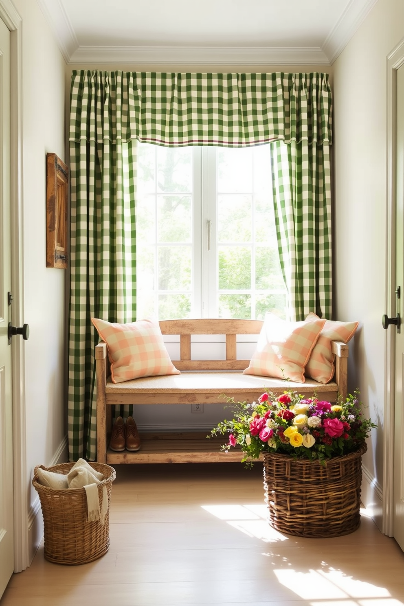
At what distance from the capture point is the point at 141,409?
3.72 metres

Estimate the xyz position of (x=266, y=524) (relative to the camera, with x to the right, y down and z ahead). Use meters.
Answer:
(0.31, 1.07, 2.64)

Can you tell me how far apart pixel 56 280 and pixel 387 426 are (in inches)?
77.0

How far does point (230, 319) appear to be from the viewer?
3.63m

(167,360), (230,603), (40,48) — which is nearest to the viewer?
(230,603)

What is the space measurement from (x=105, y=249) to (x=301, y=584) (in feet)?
7.19

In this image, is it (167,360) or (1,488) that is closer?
(1,488)

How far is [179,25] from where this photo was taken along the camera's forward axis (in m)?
3.19

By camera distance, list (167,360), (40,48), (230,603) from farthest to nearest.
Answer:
(167,360) > (40,48) > (230,603)

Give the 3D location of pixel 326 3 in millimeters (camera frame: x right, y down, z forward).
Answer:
(668, -1601, 2934)

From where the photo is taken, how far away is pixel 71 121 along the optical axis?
11.2ft

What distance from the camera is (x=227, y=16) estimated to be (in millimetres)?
3072

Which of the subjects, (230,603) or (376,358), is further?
(376,358)

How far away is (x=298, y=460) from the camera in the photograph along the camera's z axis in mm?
2459

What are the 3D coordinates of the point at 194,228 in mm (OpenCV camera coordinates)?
(-51, -507, 3719)

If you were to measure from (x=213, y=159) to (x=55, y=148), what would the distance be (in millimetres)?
1082

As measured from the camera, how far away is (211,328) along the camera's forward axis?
3611 mm

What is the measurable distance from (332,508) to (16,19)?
248 cm

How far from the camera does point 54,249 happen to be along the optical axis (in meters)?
2.95

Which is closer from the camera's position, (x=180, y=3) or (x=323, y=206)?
(x=180, y=3)

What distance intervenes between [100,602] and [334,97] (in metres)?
3.11

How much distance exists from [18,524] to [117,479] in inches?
40.7

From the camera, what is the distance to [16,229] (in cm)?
219
